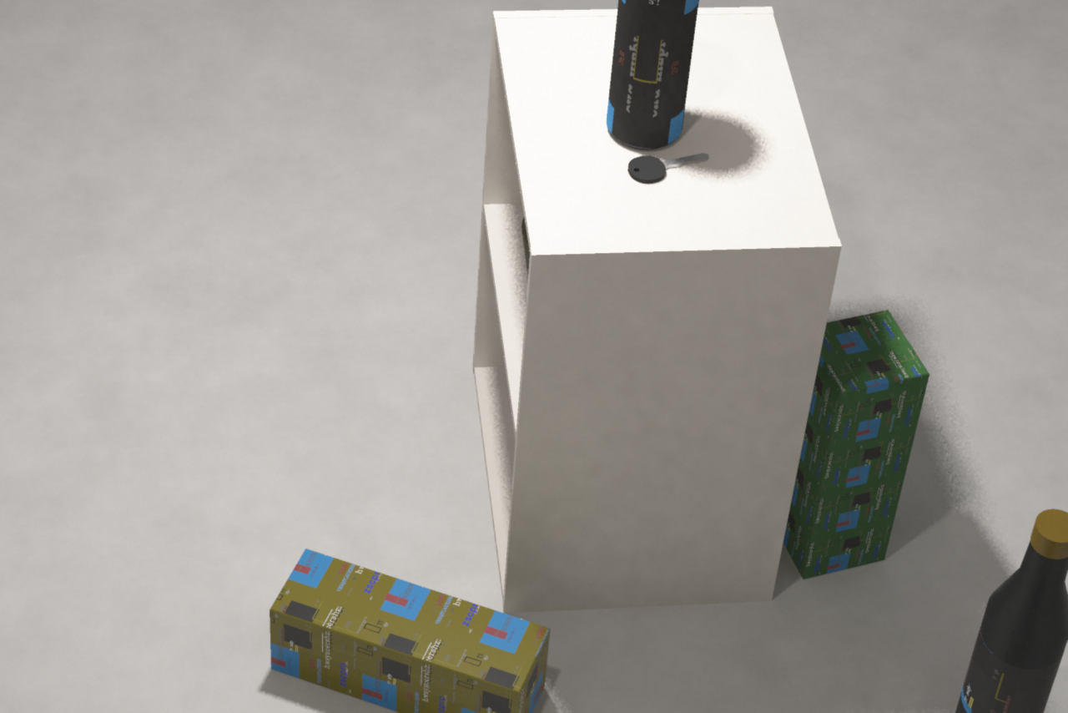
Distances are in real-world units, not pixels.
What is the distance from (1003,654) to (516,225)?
19.56 inches

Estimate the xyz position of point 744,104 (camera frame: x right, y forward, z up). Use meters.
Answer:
(0.149, 1.723, 0.177)

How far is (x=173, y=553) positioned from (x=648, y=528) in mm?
369

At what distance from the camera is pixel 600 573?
1.832 meters

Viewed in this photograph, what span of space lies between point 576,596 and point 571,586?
13 mm

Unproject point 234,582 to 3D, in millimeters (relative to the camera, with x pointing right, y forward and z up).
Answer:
(-228, 1859, -172)

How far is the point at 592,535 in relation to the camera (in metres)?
1.801

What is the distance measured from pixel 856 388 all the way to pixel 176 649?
53.6cm

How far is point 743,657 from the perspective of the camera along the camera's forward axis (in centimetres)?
183.6

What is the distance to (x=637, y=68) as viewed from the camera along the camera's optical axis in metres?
1.630

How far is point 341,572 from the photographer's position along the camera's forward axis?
5.845ft

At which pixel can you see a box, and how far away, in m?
(854, 445), 1.797 m

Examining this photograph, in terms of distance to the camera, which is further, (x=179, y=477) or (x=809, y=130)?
(x=809, y=130)

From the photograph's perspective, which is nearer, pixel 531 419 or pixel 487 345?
pixel 531 419

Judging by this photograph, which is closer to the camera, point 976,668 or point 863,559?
point 976,668

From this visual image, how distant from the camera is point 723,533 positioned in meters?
1.815

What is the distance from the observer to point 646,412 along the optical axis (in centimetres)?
171.4

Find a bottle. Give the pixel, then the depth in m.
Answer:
(1023,629), 1.677 m

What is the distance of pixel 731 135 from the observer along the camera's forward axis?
1698 mm
